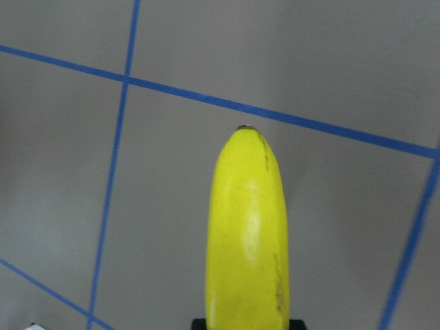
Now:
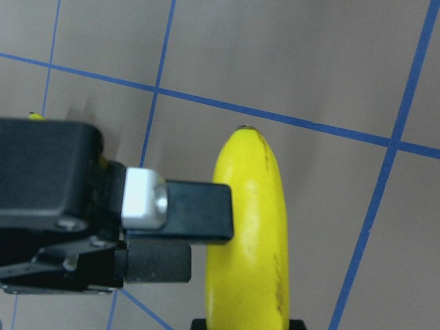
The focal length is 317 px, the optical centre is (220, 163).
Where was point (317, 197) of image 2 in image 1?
[76, 124]
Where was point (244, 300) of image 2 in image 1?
moved
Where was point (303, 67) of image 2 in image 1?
[63, 13]
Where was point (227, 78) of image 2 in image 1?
[11, 22]
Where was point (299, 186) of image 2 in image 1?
[65, 117]
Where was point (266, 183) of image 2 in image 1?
moved
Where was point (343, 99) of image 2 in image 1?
[89, 42]
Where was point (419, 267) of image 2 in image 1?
[136, 170]
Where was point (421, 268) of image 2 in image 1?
[137, 171]
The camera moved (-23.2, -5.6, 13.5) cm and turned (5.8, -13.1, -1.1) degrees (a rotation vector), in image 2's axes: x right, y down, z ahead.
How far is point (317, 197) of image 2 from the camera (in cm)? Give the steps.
In image 1: (76, 124)
Lens distortion: small
With the camera's turn undone = (76, 124) rotated by (-5.8, 13.1, 1.1) degrees = (158, 156)
Disparity in x = 158 - 317 = -159 px
Pixels from centre = 158 - 220 = -62 px
Depth = (focal length * move right - pixels from centre * move ahead) / disparity = (317 * (-23.2) - (-62) * 13.5) / (-159) = (-7354.4 - (-837)) / (-159) = -6517.4 / (-159) = 41.0 cm
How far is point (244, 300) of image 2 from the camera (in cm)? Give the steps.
In image 1: it moved, so can't triangulate
Estimated depth: about 14.5 cm
